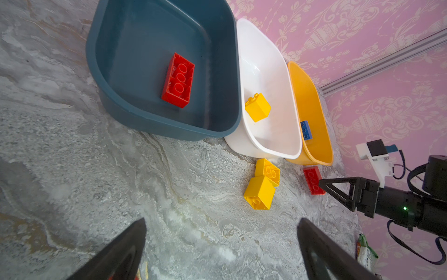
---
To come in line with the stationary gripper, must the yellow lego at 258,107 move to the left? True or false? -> true
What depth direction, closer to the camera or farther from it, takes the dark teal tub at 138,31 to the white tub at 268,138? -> farther
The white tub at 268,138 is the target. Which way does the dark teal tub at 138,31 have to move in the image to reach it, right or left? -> right
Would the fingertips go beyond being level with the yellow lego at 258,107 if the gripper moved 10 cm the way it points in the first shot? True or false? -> false
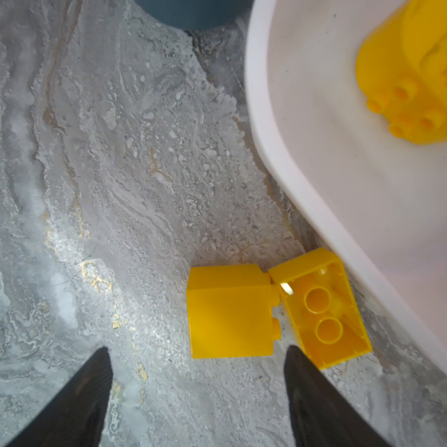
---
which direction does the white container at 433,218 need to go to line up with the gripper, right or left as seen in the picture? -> left
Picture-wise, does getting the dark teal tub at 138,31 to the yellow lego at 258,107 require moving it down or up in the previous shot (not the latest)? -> down
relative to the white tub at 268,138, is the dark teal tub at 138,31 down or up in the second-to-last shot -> up
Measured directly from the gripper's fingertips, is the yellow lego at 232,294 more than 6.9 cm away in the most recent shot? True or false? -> false
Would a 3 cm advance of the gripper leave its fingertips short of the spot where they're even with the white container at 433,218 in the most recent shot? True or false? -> true
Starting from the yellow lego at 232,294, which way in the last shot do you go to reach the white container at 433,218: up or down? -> up
